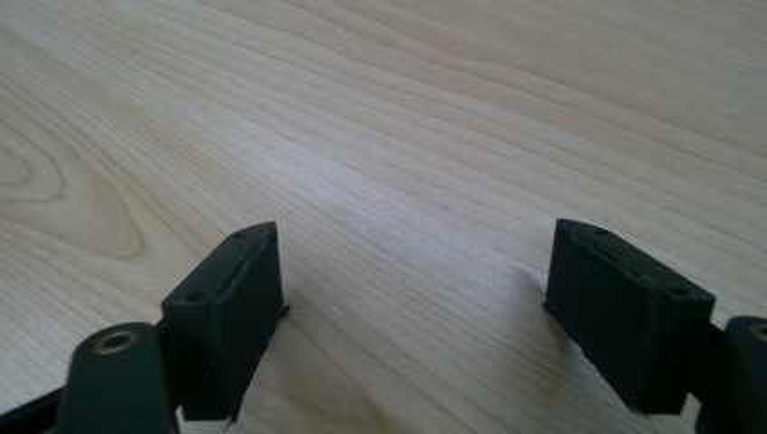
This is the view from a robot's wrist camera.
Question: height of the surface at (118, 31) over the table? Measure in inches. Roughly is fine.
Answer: Approx. 0 inches.

